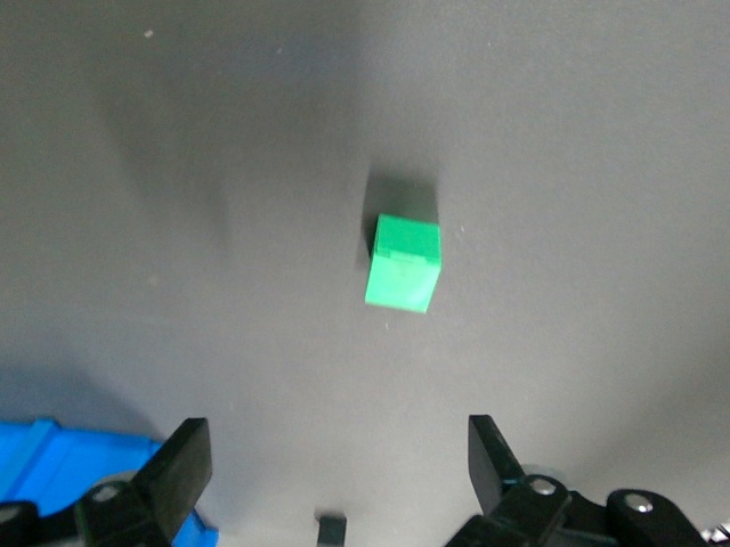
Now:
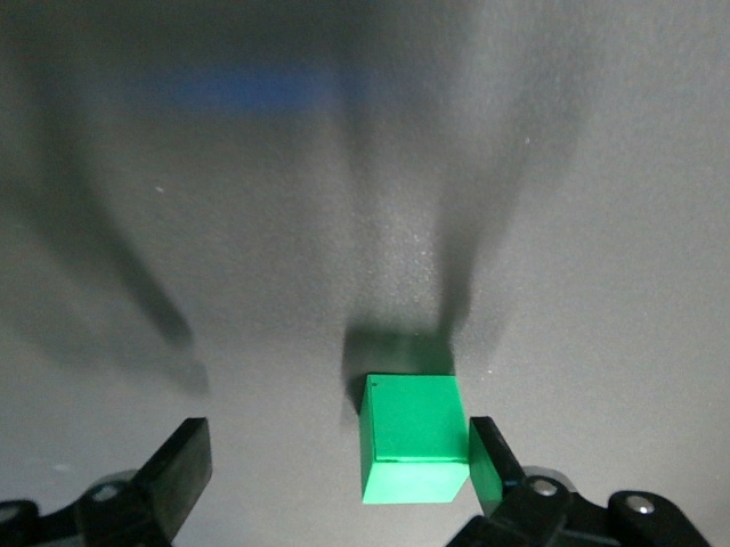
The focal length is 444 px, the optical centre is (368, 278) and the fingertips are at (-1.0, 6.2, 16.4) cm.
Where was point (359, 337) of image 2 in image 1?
[376, 182]
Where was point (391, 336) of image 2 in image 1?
[398, 184]
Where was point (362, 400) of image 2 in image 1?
[374, 237]
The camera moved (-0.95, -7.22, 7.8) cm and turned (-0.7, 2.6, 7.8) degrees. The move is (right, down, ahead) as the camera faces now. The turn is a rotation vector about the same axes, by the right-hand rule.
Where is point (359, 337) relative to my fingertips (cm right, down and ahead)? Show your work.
Match in image 1: (376, 182)
Lens distortion: small
Corrected for the turn = (376, 182) rotated by (0.7, -2.6, -7.8) degrees = (342, 177)
Shift in y = 177 - 337 = -160 px
Pixels from centre = 177 - 278 = -101 px
Depth = (focal length * move down - pixels from centre * move ahead) / shift = (444 * (-7.22) - (-101) * 7.8) / (-160) = (-3205.68 - (-787.8)) / (-160) = -2417.88 / (-160) = 15.1 cm
Right of the camera = (x - centre x) * depth / focal length = (359 - 368) * 15.1 / 444 = -0.3 cm
Down from the camera = (y - centre y) * depth / focal length = (337 - 278) * 15.1 / 444 = 2.0 cm
From the fingertips = (right, down, depth) - fingertips = (-0.3, 2.0, 15.1) - (-1.0, 6.2, 16.4) = (0.7, -4.2, -1.3) cm
Would closing now pinch that exact spot? no
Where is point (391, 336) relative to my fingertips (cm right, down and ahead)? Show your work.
Match in image 1: (398, 184)
Lens distortion: small
Corrected for the turn = (398, 184) rotated by (0.7, -2.6, -7.8) degrees = (365, 177)
Shift in y = 177 - 336 = -159 px
Pixels from centre = 177 - 278 = -101 px
Depth = (focal length * move down - pixels from centre * move ahead) / shift = (444 * (-7.22) - (-101) * 7.8) / (-159) = (-3205.68 - (-787.8)) / (-159) = -2417.88 / (-159) = 15.2 cm
Right of the camera = (x - centre x) * depth / focal length = (391 - 368) * 15.2 / 444 = 0.8 cm
Down from the camera = (y - centre y) * depth / focal length = (336 - 278) * 15.2 / 444 = 2.0 cm
From the fingertips = (right, down, depth) - fingertips = (0.8, 2.0, 15.2) - (-1.0, 6.2, 16.4) = (1.8, -4.2, -1.2) cm
Would closing now pinch that exact spot? no
